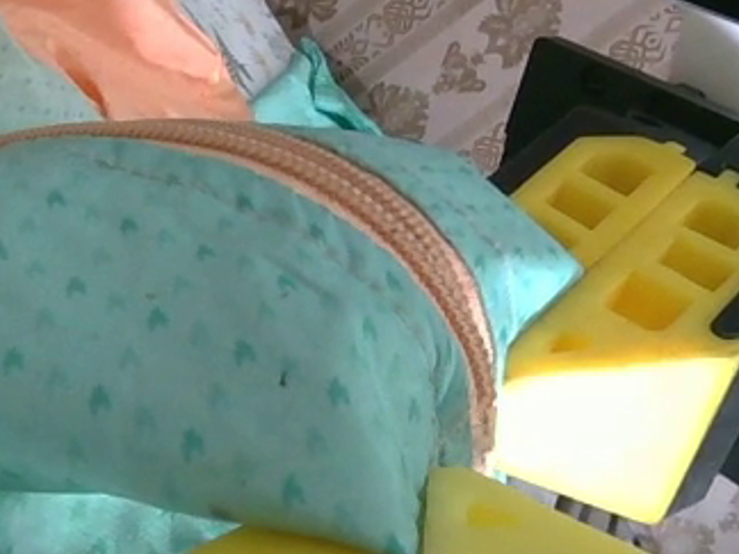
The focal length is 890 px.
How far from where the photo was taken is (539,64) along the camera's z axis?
187 mm

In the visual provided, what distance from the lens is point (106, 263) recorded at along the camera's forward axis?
0.306 ft

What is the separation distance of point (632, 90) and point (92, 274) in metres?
0.124

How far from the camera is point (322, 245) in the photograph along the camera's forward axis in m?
0.089

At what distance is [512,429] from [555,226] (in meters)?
0.035

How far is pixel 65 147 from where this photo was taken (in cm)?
10.8

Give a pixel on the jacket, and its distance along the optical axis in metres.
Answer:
(5, 331), 0.095 metres

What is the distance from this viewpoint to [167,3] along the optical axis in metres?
0.480

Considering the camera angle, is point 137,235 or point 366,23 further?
point 366,23

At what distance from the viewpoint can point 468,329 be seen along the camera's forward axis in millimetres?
99

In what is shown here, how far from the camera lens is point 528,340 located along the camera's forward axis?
0.124 metres

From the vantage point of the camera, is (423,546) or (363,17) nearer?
(423,546)

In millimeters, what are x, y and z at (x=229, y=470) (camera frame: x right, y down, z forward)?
(-12, 17, 80)

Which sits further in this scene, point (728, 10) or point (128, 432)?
point (728, 10)

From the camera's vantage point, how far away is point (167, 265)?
0.296 ft

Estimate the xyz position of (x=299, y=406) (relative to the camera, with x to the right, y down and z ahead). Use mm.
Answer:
(-6, 11, 79)

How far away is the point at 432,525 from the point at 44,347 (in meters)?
0.043

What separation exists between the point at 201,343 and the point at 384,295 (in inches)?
0.71
